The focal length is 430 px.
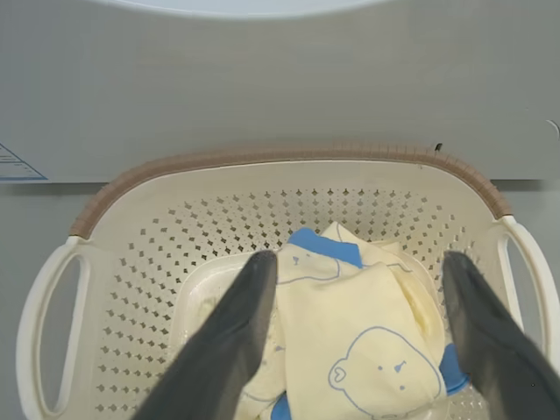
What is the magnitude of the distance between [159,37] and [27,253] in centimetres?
29.3

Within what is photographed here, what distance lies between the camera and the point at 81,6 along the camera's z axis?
0.794 feet

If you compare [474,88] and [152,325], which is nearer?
[474,88]

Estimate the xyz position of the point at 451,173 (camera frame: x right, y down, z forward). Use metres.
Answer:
(0.119, -0.025, 0.286)

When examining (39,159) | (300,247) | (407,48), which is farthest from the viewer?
(39,159)

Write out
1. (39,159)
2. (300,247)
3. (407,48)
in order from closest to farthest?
(407,48), (300,247), (39,159)

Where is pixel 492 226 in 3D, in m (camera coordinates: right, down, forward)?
(0.142, 0.012, 0.272)

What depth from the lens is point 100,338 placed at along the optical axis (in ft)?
1.016

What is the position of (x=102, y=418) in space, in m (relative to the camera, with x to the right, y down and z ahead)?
(-0.108, 0.128, 0.288)

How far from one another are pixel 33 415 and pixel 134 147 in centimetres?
20.4

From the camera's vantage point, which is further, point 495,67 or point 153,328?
point 153,328

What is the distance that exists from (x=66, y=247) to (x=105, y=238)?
2.9 cm

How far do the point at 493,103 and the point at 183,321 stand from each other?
303 mm

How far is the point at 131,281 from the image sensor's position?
34.4 cm

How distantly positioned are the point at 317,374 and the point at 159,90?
21.5 centimetres

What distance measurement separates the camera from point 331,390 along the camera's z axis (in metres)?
0.280

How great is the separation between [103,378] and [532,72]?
0.341 metres

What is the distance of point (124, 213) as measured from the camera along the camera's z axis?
0.320m

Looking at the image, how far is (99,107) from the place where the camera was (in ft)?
1.078

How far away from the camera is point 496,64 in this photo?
0.250 meters

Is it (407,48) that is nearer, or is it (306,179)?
(407,48)

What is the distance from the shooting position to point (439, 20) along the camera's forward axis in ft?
0.736

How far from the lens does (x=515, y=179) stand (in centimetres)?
42.7
